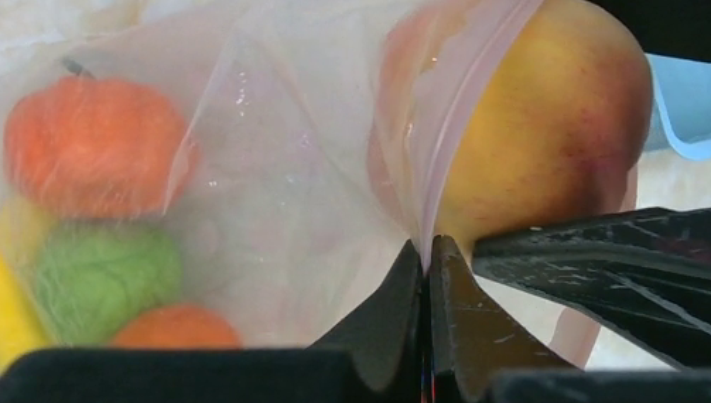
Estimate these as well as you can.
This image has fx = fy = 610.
Question: depth of point (694, 45) relative to point (710, 272), how much more
Answer: 69 mm

Question: Camera-to-point (69, 308) range?
Answer: 340 mm

Question: the depth at point (105, 103)?
Answer: 315 mm

Question: I'm wondering how far point (568, 177) is from point (665, 344).
Answer: 45 mm

